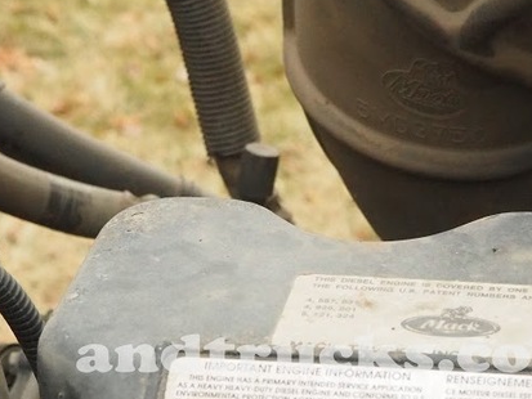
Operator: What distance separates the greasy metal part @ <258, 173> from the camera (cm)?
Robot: 82.7cm
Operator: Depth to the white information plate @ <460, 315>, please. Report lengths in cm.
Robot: 57.5cm
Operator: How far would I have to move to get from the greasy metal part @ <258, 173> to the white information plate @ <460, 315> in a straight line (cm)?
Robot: 26.5cm
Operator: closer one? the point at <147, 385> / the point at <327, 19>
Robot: the point at <147, 385>
